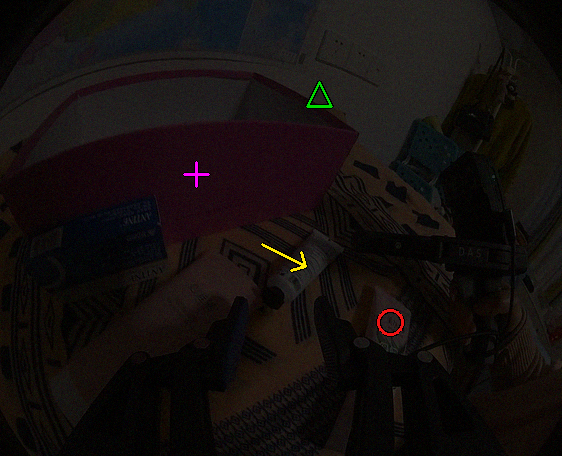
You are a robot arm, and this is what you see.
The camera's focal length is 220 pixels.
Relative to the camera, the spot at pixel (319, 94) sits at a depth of 16.5 inches.
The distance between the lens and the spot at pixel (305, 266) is 6.6 inches.
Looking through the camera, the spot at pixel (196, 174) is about 5.1 inches away.
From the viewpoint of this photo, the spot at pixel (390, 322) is 6.1 inches away.
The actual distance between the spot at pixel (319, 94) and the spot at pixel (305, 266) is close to 18.2 inches.
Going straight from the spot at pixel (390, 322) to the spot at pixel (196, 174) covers 7.2 inches.
